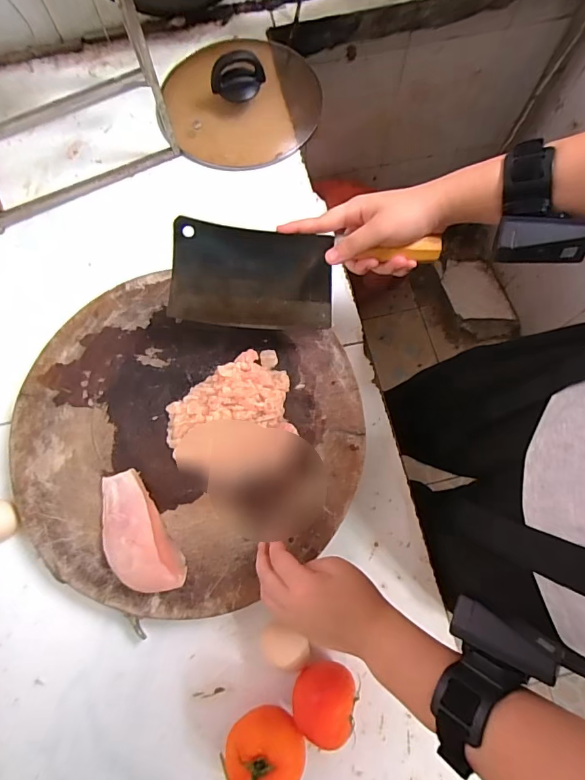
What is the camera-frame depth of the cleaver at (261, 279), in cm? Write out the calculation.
Edges: (171, 269), (331, 284)
Real span across the view ≈ 16.7 cm
Apparent span = sqrt((331 - 171)^2 + (284 - 269)^2) = 161 px
Focal length ≈ 440 px
Depth = focal length * real span / apparent span = 440 * 16.7 / 161 = 45.6 cm
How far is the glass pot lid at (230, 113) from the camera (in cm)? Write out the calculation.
Edges: (163, 101), (322, 101)
Real span across the view ≈ 23.5 cm
Apparent span = 322 - 163 = 159 px
Depth = focal length * real span / apparent span = 440 * 23.5 / 159 = 65.0 cm
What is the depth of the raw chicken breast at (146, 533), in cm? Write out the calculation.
Edges: (104, 477), (167, 592)
Real span across the view ≈ 13.3 cm
Apparent span = sqrt((167 - 104)^2 + (592 - 477)^2) = 131 px
Depth = focal length * real span / apparent span = 440 * 13.3 / 131 = 44.7 cm
